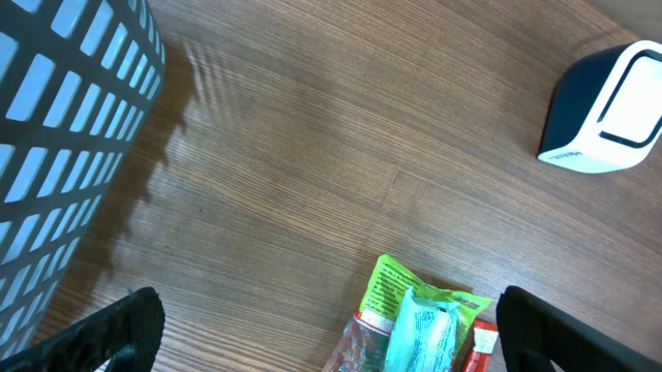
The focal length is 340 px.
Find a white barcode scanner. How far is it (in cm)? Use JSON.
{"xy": [601, 134], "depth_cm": 32.6}
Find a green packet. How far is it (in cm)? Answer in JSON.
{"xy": [391, 278], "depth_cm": 33.5}
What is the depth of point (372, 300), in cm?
33.2
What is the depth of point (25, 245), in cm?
19.4
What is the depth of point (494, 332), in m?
0.37
